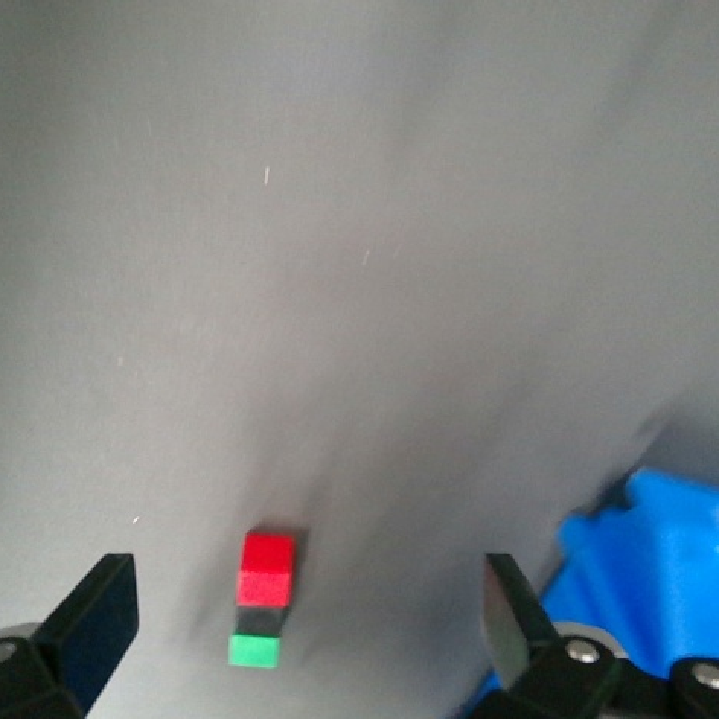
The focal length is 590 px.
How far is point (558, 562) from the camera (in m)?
0.453
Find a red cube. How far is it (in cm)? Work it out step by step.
Location: (265, 572)
Opposite edges: (262, 606), (269, 534)
Span in the image = sqrt((269 - 262)^2 + (606 - 534)^2) = 72 px
Real span ≈ 5.0 cm
Distance = focal length * real span / span in the image = 590 * 5.0 / 72 = 41.0 cm
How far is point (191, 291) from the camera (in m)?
0.348
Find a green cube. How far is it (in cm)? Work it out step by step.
Location: (252, 651)
Opposite edges: (231, 649), (279, 653)
Span in the image = sqrt((279 - 231)^2 + (653 - 649)^2) = 48 px
Real span ≈ 3.9 cm
Distance = focal length * real span / span in the image = 590 * 3.9 / 48 = 47.9 cm
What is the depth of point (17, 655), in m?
0.107
